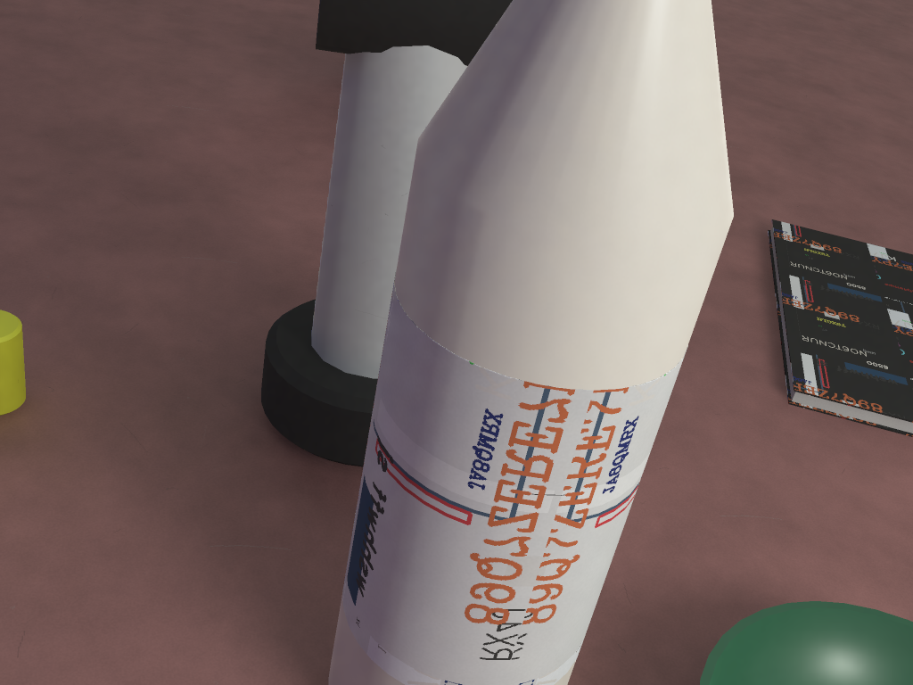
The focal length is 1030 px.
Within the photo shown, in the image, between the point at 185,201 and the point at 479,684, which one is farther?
the point at 185,201

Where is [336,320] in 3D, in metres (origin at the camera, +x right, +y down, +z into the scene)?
(-0.048, -0.009, 0.413)

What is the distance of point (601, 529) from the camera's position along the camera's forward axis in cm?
26.5

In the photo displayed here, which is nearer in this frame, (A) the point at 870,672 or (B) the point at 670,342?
(B) the point at 670,342

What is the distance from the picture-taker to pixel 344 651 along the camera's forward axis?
0.31 meters

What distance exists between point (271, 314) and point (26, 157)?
8.33 inches

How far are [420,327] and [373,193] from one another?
0.15 meters

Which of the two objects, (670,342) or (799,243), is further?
(799,243)

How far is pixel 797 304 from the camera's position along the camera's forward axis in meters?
0.61

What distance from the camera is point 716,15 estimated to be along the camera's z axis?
1.25 metres

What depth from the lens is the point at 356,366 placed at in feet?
1.38

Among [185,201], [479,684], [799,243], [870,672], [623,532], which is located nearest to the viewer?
[479,684]

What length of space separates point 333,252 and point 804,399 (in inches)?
10.51

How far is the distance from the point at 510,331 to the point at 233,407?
24.8 cm

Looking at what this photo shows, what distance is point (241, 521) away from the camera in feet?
1.28

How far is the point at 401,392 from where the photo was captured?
253 millimetres

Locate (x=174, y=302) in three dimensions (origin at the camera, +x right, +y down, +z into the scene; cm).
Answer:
(-13.9, -2.0, 50.7)

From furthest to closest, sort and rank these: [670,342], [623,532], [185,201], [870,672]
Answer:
[185,201]
[623,532]
[870,672]
[670,342]

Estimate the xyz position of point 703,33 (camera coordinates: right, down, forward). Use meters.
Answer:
(0.051, -0.064, 0.213)

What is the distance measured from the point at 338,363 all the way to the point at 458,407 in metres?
0.19

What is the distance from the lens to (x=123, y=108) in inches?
27.41

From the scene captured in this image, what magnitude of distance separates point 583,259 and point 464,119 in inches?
1.59

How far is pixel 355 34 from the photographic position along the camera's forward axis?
344mm
